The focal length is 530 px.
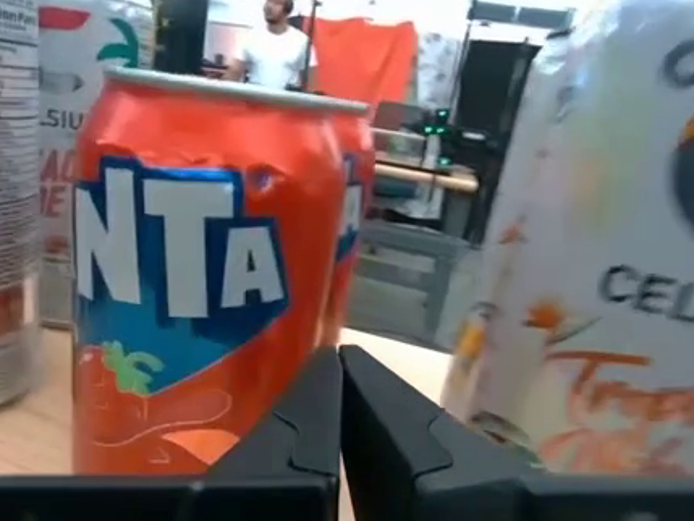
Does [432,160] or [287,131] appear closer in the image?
[287,131]

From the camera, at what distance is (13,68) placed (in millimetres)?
147

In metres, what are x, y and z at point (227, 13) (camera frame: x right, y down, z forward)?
(-0.821, -1.685, 3.536)

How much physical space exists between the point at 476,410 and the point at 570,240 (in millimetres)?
53

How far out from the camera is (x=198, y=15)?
9.041 ft

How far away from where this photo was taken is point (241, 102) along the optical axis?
11.6 centimetres

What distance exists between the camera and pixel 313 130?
124 mm

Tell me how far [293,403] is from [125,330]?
64 mm

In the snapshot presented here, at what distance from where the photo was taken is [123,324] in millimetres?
120

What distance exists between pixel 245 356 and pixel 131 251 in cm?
3.7

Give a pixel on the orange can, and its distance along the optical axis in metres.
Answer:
(204,272), 0.116 metres

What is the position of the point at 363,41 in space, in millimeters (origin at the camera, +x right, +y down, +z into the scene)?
(124, -1837, 4462)

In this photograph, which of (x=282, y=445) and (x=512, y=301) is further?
(x=512, y=301)

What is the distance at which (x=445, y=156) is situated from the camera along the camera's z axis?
3.062 meters

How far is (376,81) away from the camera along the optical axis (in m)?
4.582

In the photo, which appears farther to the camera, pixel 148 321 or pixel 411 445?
pixel 148 321

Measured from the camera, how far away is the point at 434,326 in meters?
3.008

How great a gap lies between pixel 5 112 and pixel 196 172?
0.084 metres
